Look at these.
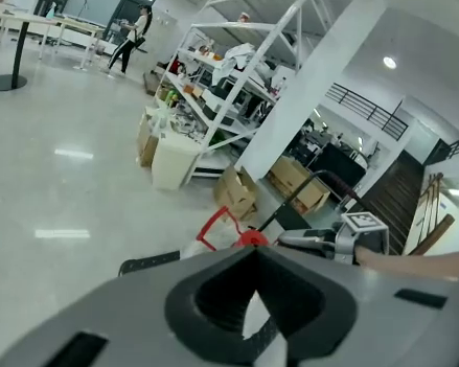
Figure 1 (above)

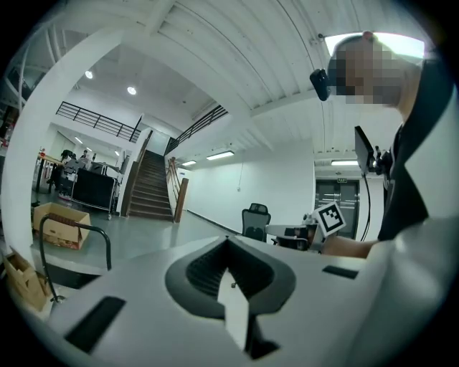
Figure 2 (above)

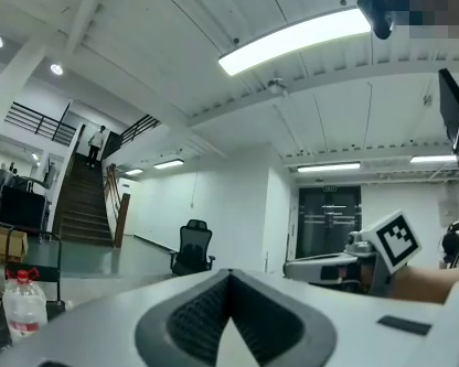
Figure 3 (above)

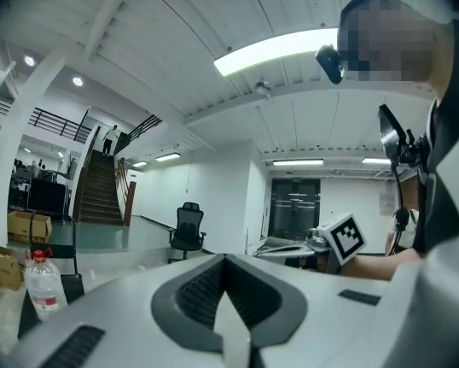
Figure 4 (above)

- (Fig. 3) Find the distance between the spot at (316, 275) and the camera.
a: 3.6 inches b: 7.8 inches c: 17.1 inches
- b
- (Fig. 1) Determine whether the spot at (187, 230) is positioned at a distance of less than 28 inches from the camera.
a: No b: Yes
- a
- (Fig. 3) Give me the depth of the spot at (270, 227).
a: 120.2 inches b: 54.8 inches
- a
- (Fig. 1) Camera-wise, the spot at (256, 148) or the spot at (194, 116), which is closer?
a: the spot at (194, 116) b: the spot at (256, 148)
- b
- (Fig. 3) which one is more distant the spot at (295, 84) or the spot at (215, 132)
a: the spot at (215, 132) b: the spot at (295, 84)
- a
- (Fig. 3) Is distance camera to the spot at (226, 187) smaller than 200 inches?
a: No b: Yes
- b
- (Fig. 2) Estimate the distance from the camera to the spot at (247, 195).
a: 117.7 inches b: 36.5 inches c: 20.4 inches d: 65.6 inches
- a
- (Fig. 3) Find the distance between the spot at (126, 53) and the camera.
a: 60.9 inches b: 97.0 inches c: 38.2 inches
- a
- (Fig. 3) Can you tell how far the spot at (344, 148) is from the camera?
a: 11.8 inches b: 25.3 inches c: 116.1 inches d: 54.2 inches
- c
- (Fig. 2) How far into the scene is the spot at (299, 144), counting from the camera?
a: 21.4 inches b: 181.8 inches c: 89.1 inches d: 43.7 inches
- c
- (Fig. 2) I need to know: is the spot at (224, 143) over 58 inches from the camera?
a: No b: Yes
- b
